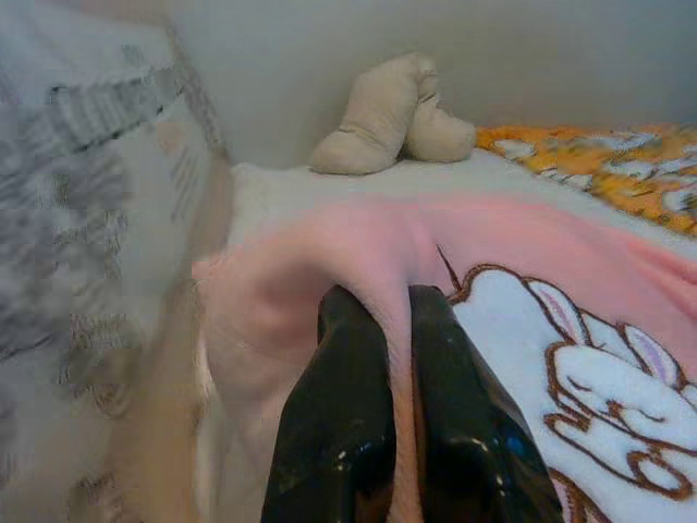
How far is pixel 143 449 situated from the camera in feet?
1.171

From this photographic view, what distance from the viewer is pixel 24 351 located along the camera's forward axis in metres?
0.265

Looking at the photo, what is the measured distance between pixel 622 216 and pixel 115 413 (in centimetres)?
91.0

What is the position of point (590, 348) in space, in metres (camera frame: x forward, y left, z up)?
(0.129, -0.070, -0.025)

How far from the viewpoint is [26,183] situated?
314mm

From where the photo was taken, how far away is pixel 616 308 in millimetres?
163

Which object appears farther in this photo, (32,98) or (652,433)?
(32,98)

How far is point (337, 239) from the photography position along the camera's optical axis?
0.299 ft

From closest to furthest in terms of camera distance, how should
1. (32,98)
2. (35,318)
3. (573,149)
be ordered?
(35,318), (32,98), (573,149)

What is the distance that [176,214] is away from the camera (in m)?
0.646

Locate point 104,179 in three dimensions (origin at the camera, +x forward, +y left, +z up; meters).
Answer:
(0.435, 0.244, 0.083)

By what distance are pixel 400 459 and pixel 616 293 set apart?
5.59 inches

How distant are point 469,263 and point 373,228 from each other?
5.9 cm

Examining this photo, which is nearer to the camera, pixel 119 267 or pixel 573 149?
pixel 119 267

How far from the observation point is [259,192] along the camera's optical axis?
1.075m

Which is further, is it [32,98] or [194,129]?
[194,129]

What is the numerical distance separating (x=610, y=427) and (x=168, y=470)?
366 millimetres

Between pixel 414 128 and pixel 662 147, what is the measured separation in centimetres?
73.8

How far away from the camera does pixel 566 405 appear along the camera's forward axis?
0.102 m

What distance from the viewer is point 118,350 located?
0.371 meters

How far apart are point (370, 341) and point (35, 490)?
0.275 meters

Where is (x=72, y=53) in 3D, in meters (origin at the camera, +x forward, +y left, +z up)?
(0.455, 0.288, 0.216)

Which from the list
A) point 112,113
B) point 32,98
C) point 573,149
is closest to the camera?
point 32,98
